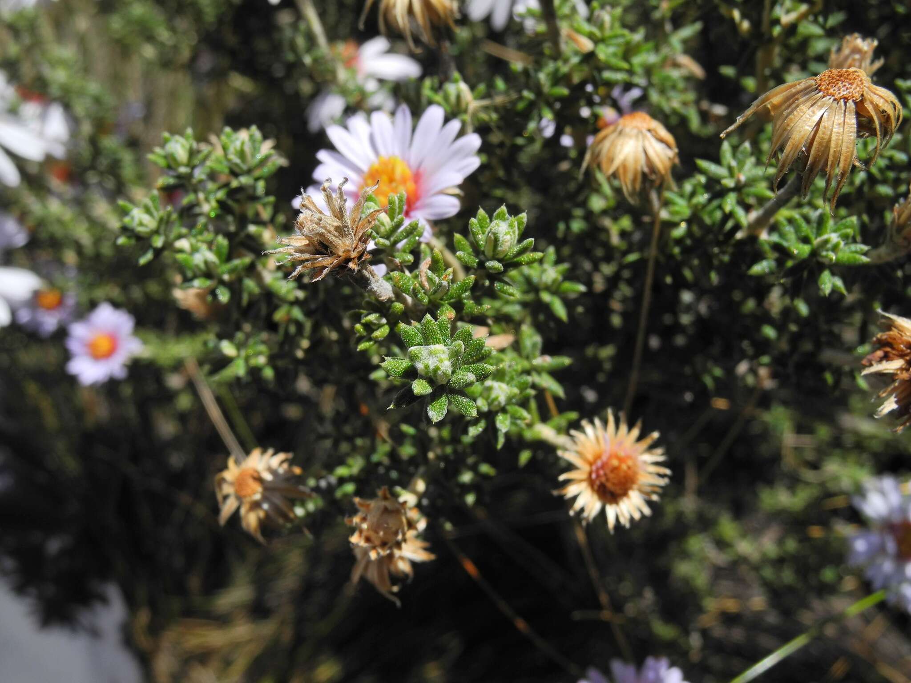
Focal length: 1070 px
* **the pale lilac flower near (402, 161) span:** 3 centimetres
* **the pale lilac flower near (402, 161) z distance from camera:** 19 centimetres
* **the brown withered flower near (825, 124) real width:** 3 centimetres
